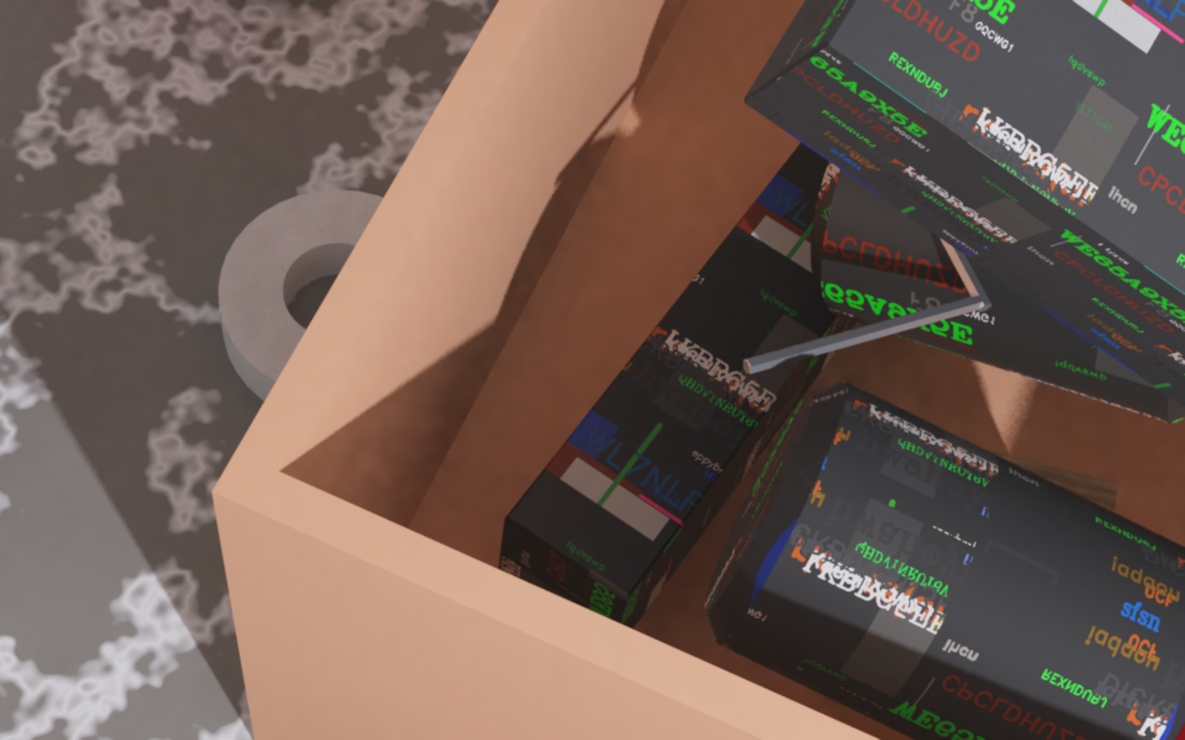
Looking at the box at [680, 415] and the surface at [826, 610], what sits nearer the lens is the surface at [826, 610].
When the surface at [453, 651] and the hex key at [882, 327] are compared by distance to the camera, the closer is the surface at [453, 651].
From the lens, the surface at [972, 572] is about 47.6 cm away.
